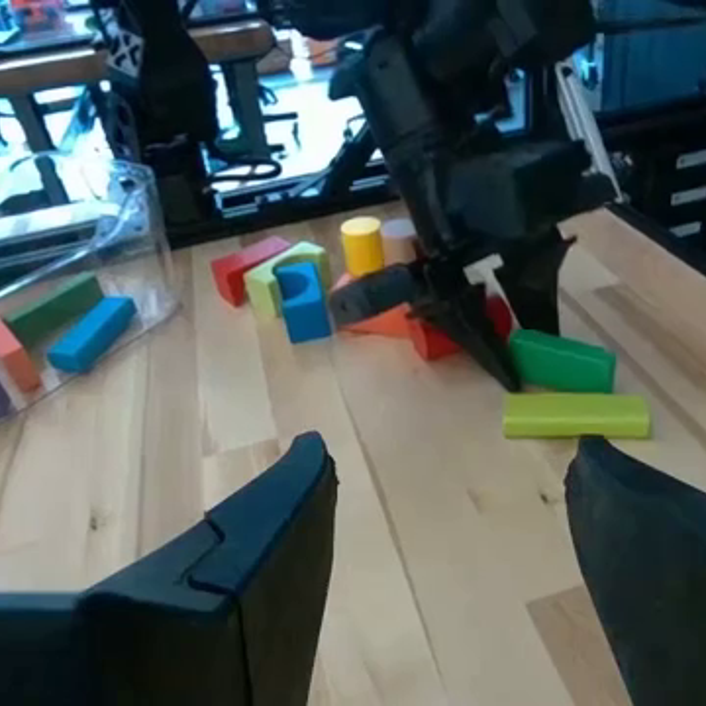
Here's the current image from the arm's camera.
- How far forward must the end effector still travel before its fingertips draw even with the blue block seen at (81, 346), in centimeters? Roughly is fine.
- Estimated 32 cm.
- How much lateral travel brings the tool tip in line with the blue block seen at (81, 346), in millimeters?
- Estimate: 226 mm left.
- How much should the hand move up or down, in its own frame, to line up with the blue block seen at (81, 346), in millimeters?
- It's 86 mm down.
